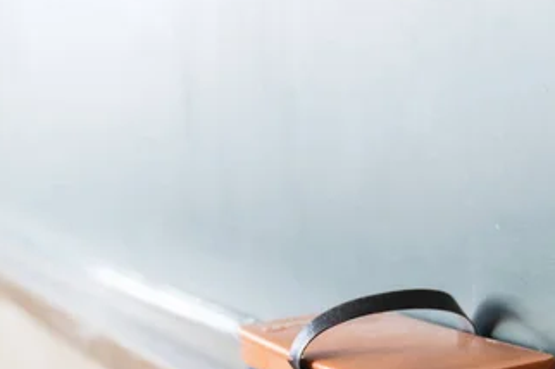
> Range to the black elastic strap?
Maybe 63.7 centimeters.
